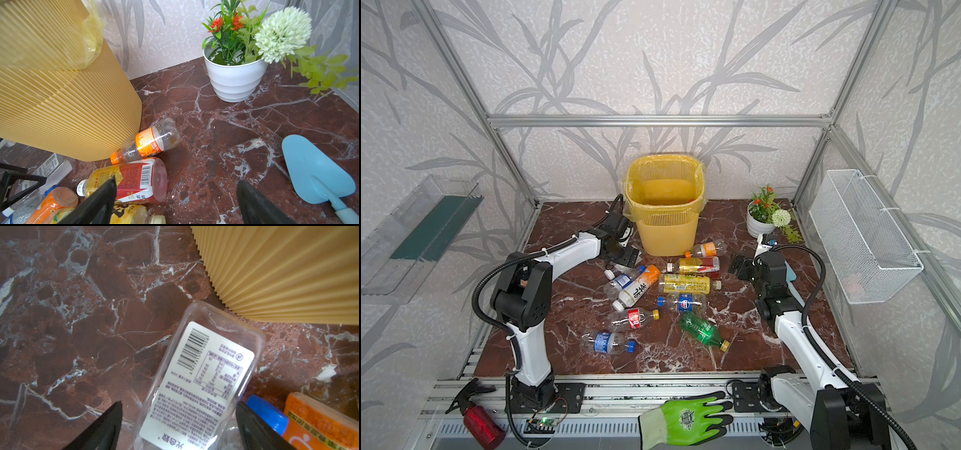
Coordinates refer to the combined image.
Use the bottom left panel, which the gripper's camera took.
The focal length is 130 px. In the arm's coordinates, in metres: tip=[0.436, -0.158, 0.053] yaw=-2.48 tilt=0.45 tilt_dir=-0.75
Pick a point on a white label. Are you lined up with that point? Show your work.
White label: pixel (202, 377)
Where the gripper would land: (178, 407)
Error right in the picture ≈ 0.019 m
Error up in the picture ≈ 0.022 m
Picture right, in the arm's axes = (cos(yaw), sin(yaw)) = (cos(-2.48), sin(-2.48)) = (-0.789, -0.614)
Picture up, in the arm's axes = (-sin(yaw), cos(yaw)) = (0.614, -0.789)
Move = error right × picture right + error up × picture up = 0.019 × (-0.789, -0.614) + 0.022 × (0.614, -0.789) = (-0.001, -0.029) m
Target = tip + move = (0.436, -0.158) + (-0.001, -0.029) = (0.435, -0.187) m
Length of the move = √((-0.001)² + (-0.029)²) = 0.029 m
Lined up (within 0.02 m)? 0.029 ≥ 0.02, so no
